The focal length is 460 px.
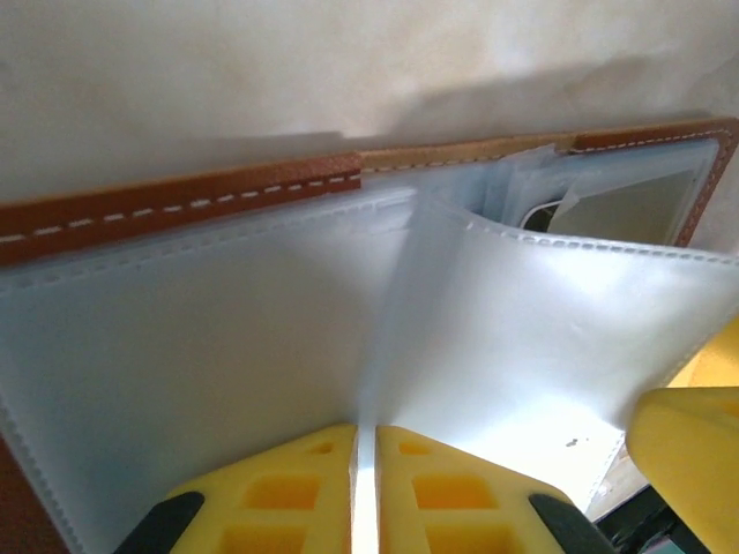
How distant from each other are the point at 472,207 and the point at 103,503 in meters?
0.075

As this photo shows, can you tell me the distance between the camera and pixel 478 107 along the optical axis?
0.069m

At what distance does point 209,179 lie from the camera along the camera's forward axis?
5.3 cm

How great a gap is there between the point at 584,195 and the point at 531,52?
31 mm

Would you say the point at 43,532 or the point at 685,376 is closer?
the point at 43,532

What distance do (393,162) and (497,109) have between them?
2.1 centimetres

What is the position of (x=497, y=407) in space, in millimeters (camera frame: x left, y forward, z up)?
(-30, 102, -29)

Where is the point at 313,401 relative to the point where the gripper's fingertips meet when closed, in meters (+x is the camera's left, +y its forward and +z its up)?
(0.009, -0.013, 0.013)

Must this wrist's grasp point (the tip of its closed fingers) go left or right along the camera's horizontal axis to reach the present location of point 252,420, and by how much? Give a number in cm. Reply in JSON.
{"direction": "left", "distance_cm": 1.9}

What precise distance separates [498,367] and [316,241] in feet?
0.166

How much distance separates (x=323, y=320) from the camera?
0.072 m

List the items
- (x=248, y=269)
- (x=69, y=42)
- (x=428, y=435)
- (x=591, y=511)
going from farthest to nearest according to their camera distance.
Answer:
(x=591, y=511) > (x=428, y=435) > (x=248, y=269) > (x=69, y=42)

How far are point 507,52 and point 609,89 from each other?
0.090ft

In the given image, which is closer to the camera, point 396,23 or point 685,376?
point 396,23

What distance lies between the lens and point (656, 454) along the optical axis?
3.27 inches

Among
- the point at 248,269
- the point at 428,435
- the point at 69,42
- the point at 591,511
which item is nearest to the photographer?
the point at 69,42

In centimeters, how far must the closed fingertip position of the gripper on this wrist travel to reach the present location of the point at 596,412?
5.8

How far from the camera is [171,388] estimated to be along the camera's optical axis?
0.214 ft

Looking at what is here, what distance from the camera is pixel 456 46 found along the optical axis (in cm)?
6.2

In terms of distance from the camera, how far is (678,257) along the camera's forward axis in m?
0.084

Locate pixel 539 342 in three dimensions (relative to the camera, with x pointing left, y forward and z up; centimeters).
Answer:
(-3.6, 9.1, -1.2)

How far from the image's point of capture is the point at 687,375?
0.111m

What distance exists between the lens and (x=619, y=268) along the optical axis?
8.2 cm

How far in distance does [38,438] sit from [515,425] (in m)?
0.094

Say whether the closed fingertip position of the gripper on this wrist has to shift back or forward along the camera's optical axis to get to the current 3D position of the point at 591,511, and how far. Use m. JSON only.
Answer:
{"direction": "forward", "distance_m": 0.152}

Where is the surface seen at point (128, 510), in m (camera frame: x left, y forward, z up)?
(0.038, 0.073, -0.037)

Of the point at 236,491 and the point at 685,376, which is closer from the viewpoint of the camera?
the point at 236,491
